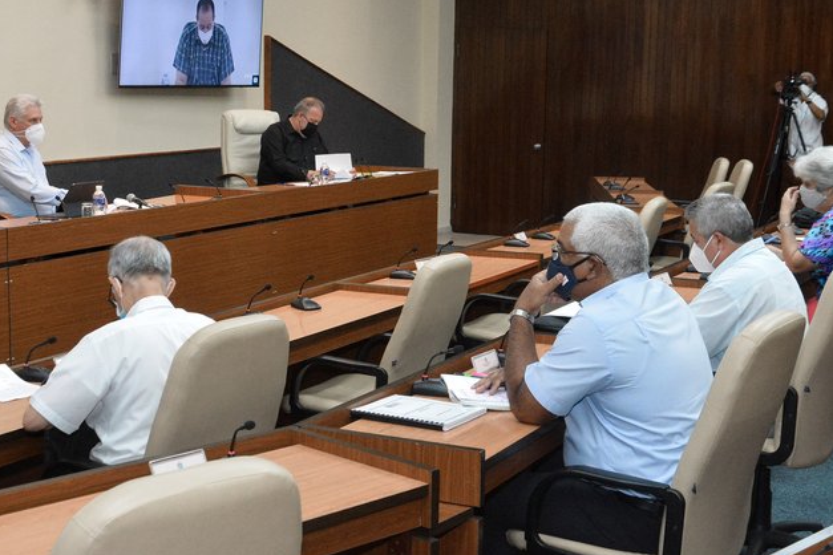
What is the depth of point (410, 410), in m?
3.026
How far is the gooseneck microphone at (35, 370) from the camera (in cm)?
356.2
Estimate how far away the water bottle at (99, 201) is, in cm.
545.3
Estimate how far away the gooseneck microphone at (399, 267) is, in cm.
532.8
